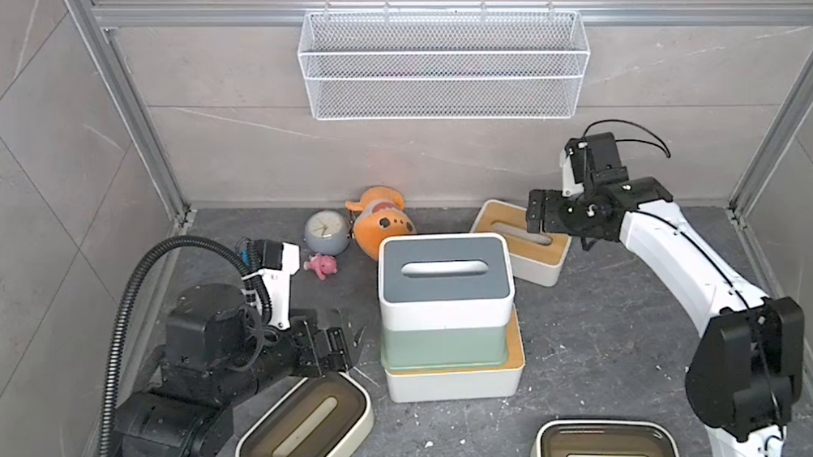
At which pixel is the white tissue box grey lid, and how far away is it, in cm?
(448, 279), 79.9 cm
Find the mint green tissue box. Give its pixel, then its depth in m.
(405, 348), 0.860 m
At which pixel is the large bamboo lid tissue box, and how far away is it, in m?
(459, 382), 0.913 m
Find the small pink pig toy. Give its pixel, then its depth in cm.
(324, 266), 110.1 cm
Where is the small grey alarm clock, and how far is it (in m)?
(327, 231), 1.133 m
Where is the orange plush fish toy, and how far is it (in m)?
(379, 214), 1.082 m
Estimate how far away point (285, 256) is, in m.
0.62
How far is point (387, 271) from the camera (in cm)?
81.5
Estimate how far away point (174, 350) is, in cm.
49.7
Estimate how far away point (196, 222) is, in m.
1.22
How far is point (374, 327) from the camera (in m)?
0.66
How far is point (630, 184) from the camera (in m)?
0.73
